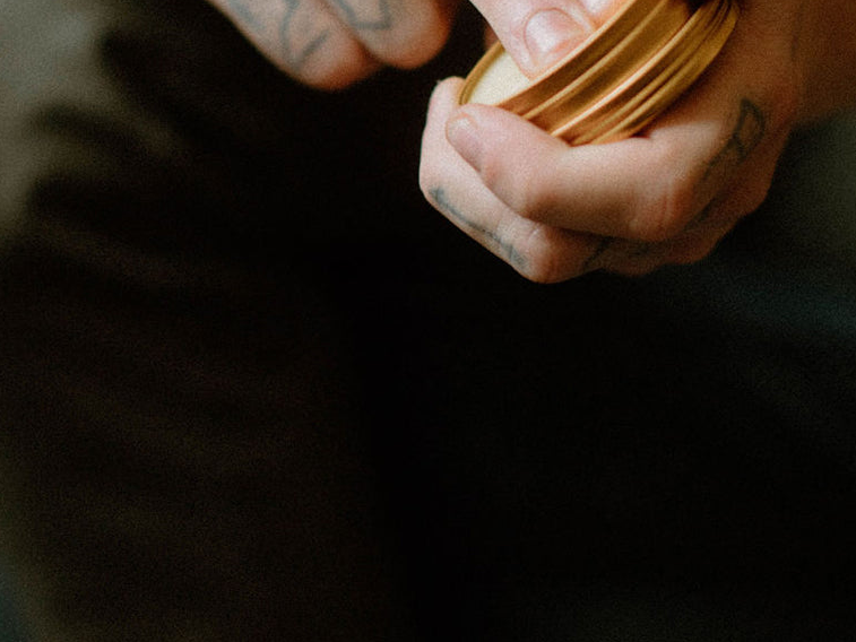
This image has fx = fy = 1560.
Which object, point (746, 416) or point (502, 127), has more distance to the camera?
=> point (746, 416)
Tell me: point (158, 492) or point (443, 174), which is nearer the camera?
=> point (443, 174)
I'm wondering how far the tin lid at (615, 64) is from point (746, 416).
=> about 20 centimetres
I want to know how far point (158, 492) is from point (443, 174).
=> about 18 centimetres
